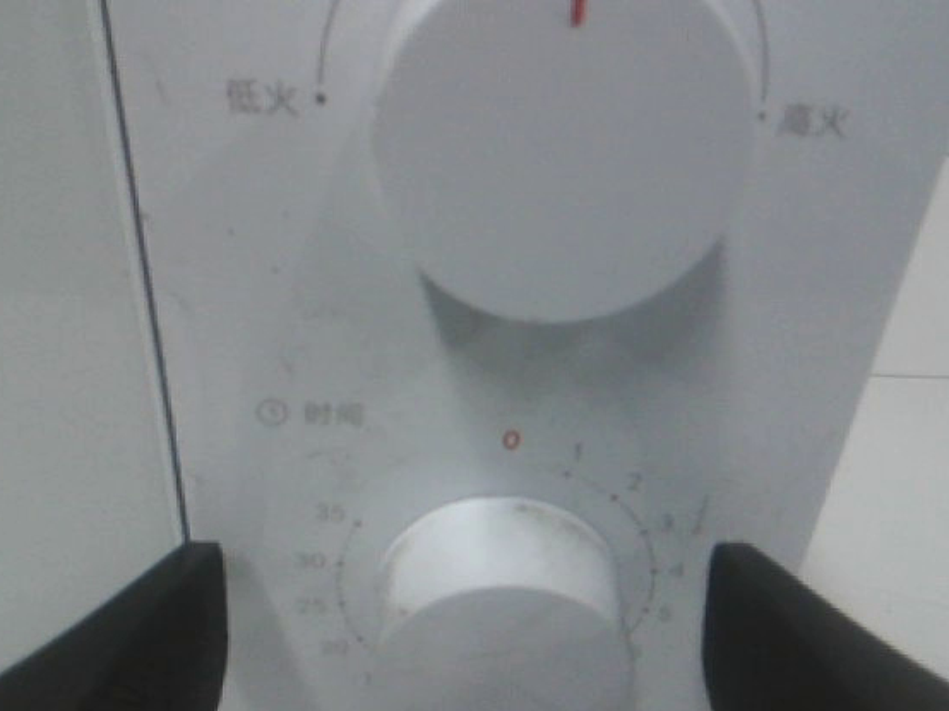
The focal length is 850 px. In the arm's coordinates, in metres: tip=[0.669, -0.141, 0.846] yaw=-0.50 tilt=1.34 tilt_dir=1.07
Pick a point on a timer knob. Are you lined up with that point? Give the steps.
Timer knob: at (504, 600)
Where the gripper would land if it went straight down: (471, 599)
Offset right in the image: about 0.005 m
Offset up in the image: about -0.004 m
Image right, in the arm's axes = (cos(yaw), sin(yaw)) = (cos(-0.50), sin(-0.50)) = (0.878, -0.479)
Image up, in the arm's axes = (-sin(yaw), cos(yaw)) = (0.479, 0.878)
Move = offset right * image right + offset up * image up = 0.005 * (0.878, -0.479) + (-0.004) * (0.479, 0.878) = (0.002, -0.006) m
Goal = tip + move = (0.669, -0.141) + (0.002, -0.006) = (0.671, -0.147) m
Distance to move = sqrt(0.002^2 + (-0.006)^2) = 0.006 m
Lined up (within 0.02 m)? 0.006 < 0.02, so yes
